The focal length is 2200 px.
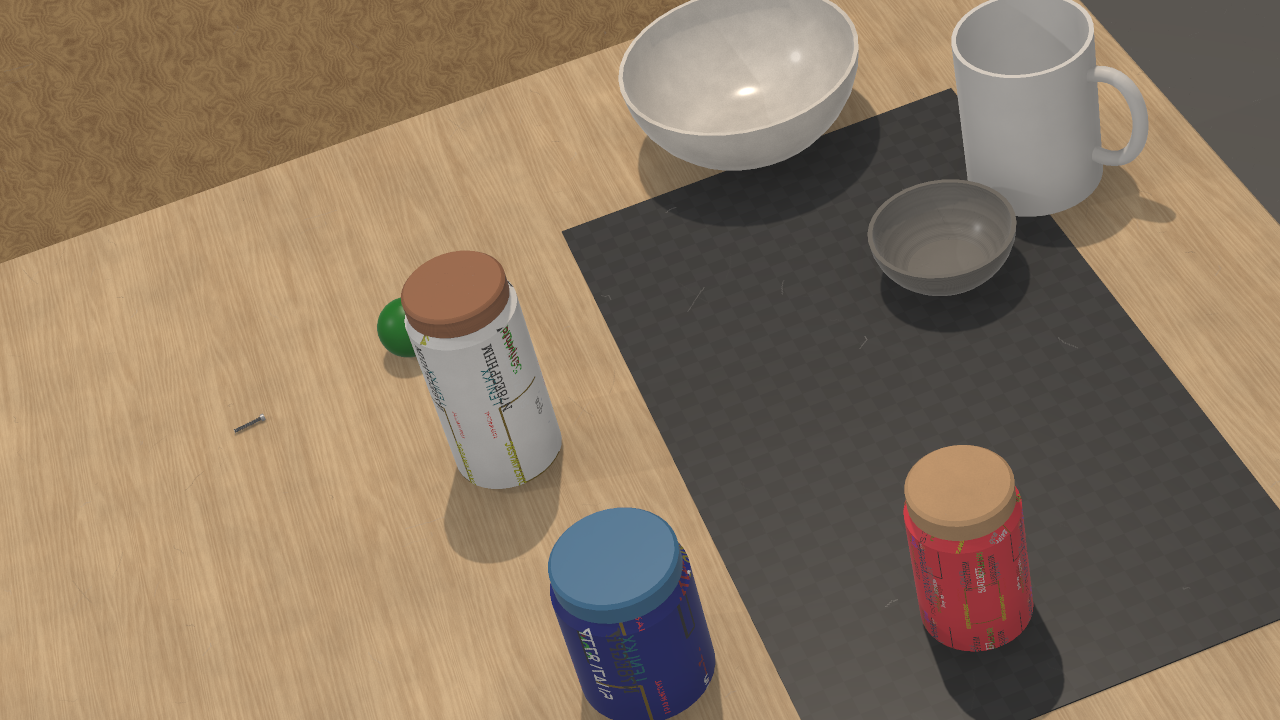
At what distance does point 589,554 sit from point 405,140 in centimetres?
55.2

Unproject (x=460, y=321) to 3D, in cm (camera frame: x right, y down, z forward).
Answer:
(-10.1, -2.2, 124.1)

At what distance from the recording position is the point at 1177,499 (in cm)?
123.0

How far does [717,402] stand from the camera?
1.356 m

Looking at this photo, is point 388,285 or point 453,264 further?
point 388,285

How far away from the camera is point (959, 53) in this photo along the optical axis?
4.502 ft

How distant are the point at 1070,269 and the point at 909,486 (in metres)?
0.304

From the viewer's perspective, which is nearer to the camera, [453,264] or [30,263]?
[453,264]

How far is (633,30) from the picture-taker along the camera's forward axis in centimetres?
180.0

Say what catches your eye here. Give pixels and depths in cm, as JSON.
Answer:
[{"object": "mug", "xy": [1040, 112], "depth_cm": 136.1}]

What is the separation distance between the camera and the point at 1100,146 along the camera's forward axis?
1420 mm

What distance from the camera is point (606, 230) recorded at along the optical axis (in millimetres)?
1494

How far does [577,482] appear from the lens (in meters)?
1.333

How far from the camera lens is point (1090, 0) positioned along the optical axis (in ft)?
9.915

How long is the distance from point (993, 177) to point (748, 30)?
0.804ft

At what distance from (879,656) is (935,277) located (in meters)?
0.265

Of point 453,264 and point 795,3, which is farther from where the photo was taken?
point 795,3

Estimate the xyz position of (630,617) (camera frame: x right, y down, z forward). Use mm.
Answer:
(-5, 132, 1129)
